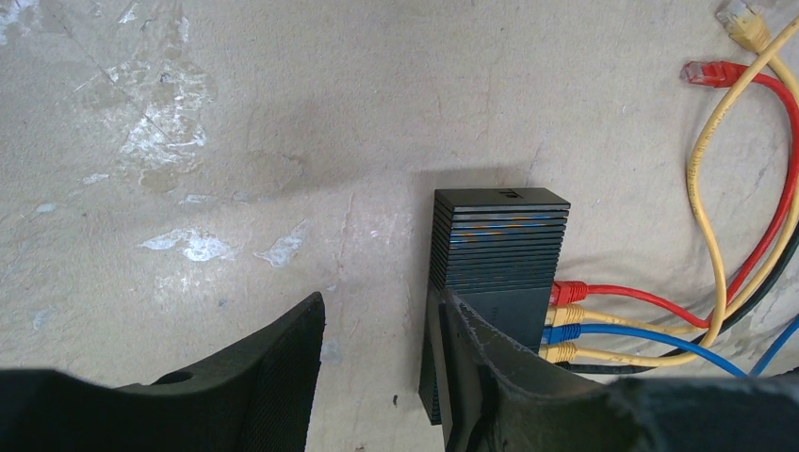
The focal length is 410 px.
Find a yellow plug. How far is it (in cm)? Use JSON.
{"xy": [562, 352], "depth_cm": 26.0}
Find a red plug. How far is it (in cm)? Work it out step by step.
Pixel: (717, 74)
Opposite edges: (680, 74), (741, 74)
Span in pixels = 741 - 680 = 61 px
Physical span ≈ 3.8 cm
Distance from the camera = focal length × physical span / span in pixels = 410 × 3.8 / 61 = 25.5 cm
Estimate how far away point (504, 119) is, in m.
0.22
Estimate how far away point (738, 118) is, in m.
0.27
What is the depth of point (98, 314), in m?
0.19
